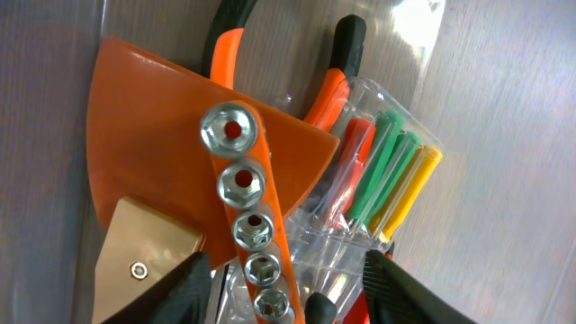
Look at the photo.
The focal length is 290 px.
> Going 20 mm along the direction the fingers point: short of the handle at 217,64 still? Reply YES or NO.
YES
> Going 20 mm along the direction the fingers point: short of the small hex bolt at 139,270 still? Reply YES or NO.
NO
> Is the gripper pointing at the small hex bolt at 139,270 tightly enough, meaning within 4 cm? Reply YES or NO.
NO
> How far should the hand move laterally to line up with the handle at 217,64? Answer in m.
It comes to 0.027 m to the left.
